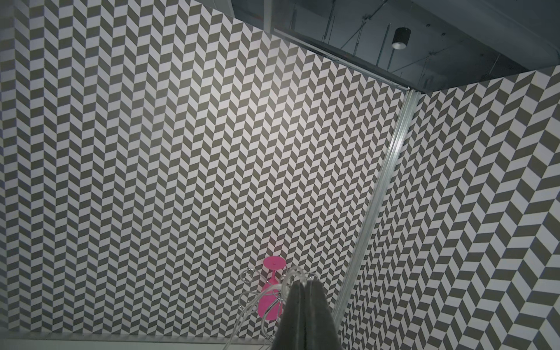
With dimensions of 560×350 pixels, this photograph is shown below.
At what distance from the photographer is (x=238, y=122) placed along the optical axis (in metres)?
0.548

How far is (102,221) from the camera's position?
1.797ft

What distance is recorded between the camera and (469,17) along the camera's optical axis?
1.614 metres

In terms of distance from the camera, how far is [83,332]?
1.980 feet

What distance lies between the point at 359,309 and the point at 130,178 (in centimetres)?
78.4

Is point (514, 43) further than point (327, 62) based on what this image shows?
Yes

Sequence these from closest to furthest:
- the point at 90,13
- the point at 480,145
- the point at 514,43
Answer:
the point at 480,145
the point at 90,13
the point at 514,43

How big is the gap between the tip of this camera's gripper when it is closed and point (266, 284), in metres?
0.628

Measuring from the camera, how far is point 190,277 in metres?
0.621

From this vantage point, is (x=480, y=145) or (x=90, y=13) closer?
(x=480, y=145)

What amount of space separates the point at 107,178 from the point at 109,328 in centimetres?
45.2

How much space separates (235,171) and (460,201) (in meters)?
0.537

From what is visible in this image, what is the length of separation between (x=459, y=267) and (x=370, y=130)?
0.385 m

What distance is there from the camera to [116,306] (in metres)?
0.603

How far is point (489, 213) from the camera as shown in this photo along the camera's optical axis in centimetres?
35.4

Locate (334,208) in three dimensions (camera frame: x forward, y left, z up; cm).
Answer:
(64.9, -16.8, -9.6)

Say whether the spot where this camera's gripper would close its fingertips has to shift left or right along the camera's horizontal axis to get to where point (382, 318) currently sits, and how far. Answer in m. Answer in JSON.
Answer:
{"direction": "right", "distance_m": 0.039}

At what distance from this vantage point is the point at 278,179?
1.972 feet

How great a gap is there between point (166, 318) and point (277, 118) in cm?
53.1

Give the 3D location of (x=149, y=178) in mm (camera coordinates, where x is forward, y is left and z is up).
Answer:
(543, 371, -3)

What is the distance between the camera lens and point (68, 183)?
516 millimetres

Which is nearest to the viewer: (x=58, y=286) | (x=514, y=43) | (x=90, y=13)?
(x=90, y=13)

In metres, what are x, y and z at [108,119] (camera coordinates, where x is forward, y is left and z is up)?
(0.498, 0.444, 0.138)

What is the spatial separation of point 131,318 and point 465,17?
9.038ft

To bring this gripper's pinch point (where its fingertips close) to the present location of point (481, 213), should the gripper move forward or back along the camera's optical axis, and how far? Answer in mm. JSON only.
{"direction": "forward", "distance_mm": 272}

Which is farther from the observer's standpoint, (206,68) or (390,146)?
(390,146)

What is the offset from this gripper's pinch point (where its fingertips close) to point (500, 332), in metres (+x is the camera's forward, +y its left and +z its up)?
(0.214, -0.343, -0.178)
